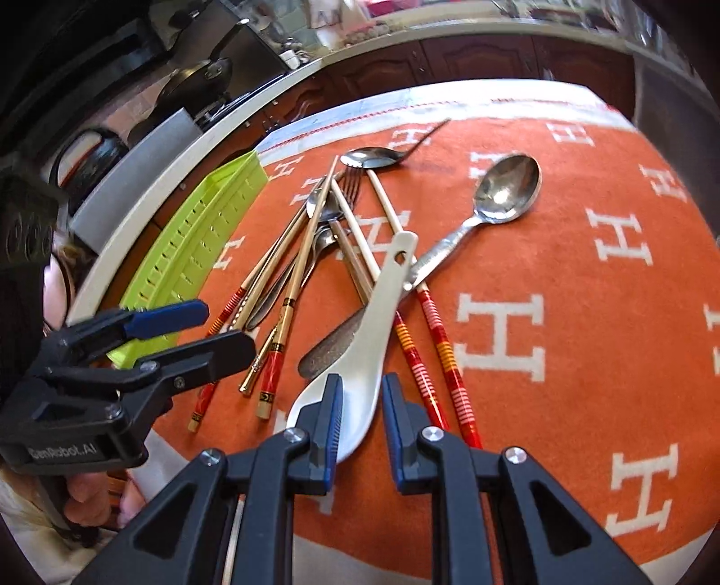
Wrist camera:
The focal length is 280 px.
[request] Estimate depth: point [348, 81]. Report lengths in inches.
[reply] 29.0in
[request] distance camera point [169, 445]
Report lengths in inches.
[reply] 6.4in
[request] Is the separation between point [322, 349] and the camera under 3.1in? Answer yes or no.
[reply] No
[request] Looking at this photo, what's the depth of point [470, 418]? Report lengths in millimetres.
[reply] 104mm
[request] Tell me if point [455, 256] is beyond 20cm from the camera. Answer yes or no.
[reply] No
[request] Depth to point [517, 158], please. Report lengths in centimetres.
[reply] 14.8cm
